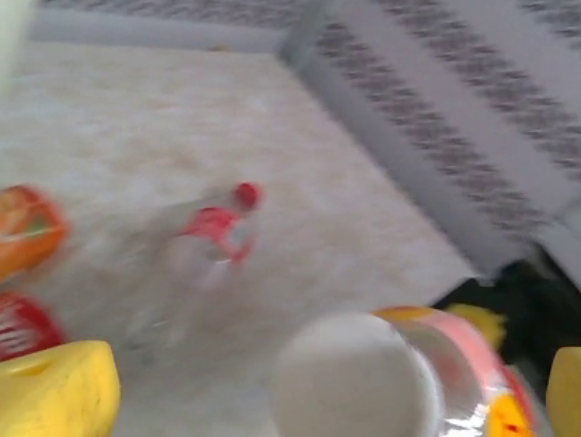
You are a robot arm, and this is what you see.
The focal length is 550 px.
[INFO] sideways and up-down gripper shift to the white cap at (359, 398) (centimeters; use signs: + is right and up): (0.5, -0.8)
